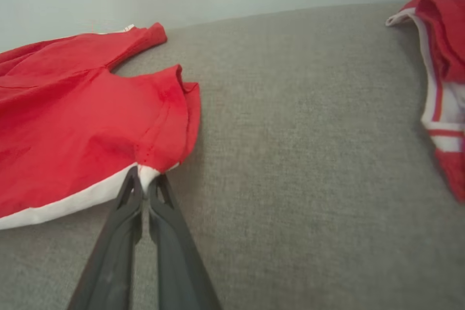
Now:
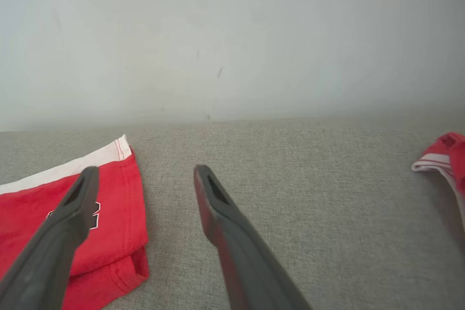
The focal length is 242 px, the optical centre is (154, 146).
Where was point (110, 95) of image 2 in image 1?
[111, 12]
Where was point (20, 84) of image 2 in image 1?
[24, 9]
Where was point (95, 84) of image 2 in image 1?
[95, 2]
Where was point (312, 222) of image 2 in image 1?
[282, 62]
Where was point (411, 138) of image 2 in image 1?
[390, 2]
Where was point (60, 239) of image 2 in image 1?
on the gripper
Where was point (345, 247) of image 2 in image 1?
[307, 74]
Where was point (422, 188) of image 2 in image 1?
[390, 32]
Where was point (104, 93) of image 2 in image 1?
[104, 11]
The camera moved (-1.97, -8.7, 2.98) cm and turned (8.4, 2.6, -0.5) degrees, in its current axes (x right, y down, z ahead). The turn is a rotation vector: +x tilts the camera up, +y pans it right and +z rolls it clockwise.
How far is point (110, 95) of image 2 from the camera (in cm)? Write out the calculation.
Same point in image 1: (111, 12)
Lens distortion: small
Corrected for the turn = (111, 12) rotated by (-8.4, -2.6, 0.5) degrees = (104, 54)
Parallax in y = 54 - 95 = -41 px
Pixels from centre = 54 - 146 = -92 px
Depth = (focal length × move down - pixels from centre × move ahead) / parallax = (242 × (-8.7) - (-92) × 2.98) / (-41) = (-2105.4 - (-274.16)) / (-41) = -1831.24 / (-41) = 44.7 cm
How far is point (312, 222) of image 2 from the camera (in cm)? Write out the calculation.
Same point in image 1: (282, 62)
Lens distortion: small
Corrected for the turn = (282, 62) rotated by (-8.4, -2.6, 0.5) degrees = (264, 102)
Parallax in y = 102 - 222 = -120 px
Pixels from centre = 102 - 146 = -44 px
Depth = (focal length × move down - pixels from centre × move ahead) / parallax = (242 × (-8.7) - (-44) × 2.98) / (-120) = (-2105.4 - (-131.12)) / (-120) = -1974.28 / (-120) = 16.5 cm
